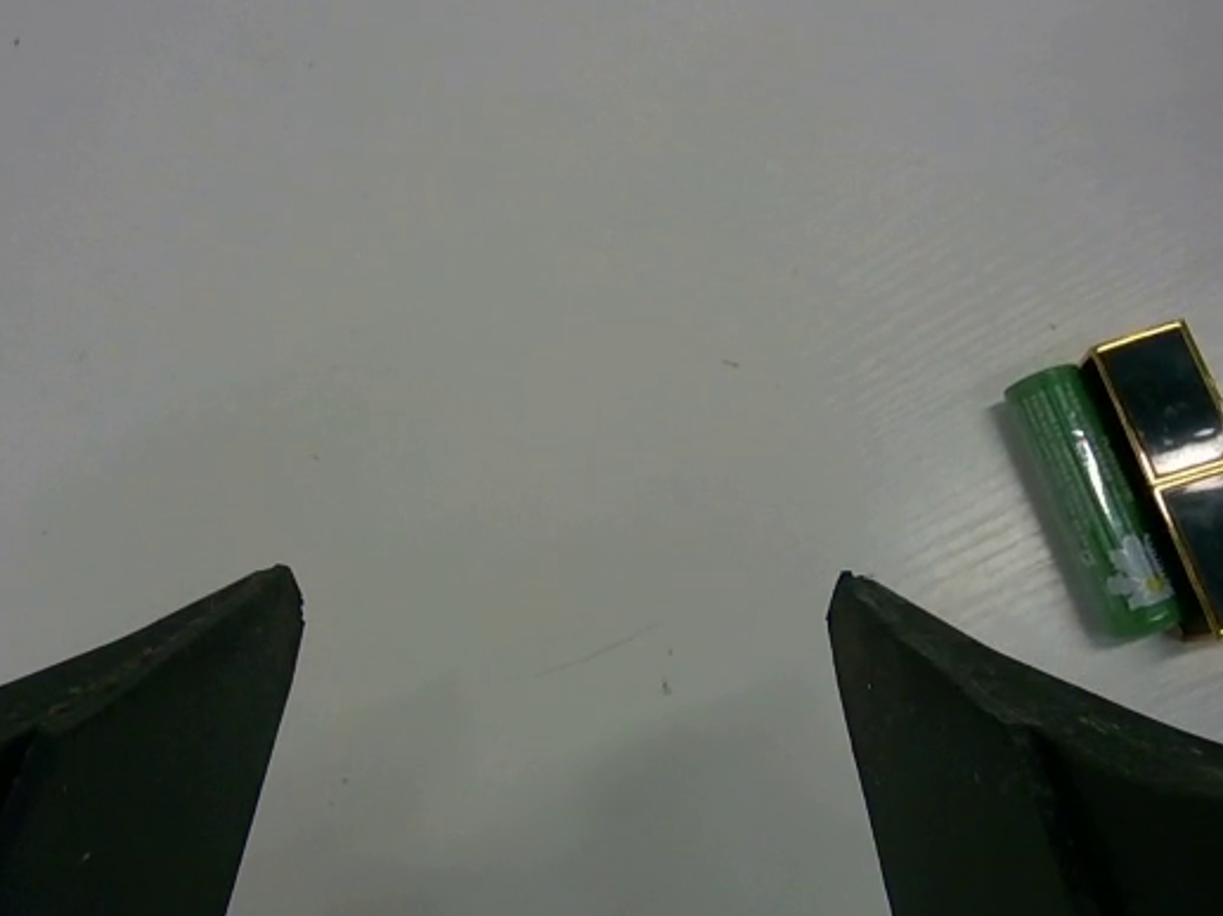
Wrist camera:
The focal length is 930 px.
[request] What's the physical length of the green daisy-print tube near (1124,576)? I need it in m.
[reply] 0.067 m
[request] depth of the green daisy-print tube near (1124,576)
I need it in m.
[reply] 0.218 m
